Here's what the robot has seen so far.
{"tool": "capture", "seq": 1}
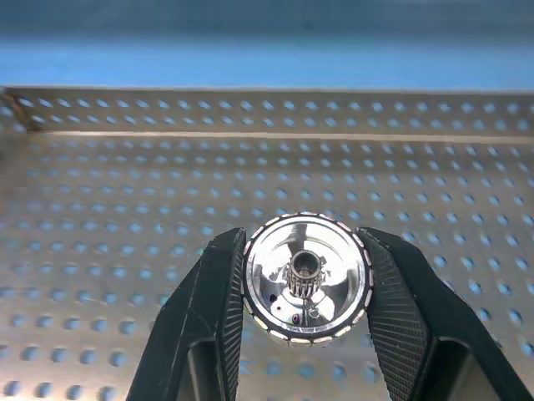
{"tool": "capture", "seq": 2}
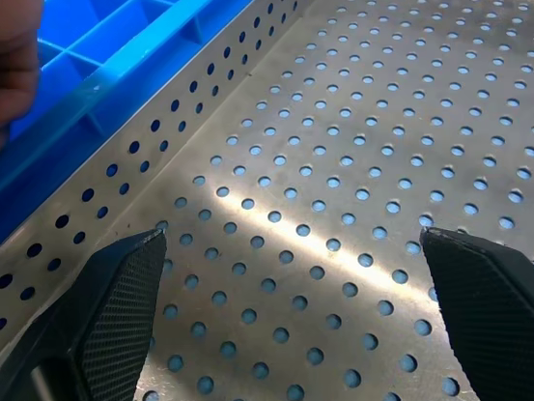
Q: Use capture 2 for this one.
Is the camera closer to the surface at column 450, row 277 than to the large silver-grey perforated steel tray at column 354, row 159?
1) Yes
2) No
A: 1
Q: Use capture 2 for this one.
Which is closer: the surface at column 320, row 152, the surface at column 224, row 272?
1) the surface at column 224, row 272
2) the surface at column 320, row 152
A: 1
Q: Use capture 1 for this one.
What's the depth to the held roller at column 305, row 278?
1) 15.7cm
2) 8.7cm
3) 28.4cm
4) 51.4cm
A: 2
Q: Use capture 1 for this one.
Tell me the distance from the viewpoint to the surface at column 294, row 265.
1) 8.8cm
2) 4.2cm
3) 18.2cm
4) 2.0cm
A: 1
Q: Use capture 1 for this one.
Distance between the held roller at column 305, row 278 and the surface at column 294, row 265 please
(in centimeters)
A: 0.5cm
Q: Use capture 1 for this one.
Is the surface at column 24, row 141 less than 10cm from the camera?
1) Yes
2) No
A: 2
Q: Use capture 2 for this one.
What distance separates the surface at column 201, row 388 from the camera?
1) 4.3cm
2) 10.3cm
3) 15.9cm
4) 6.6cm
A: 3
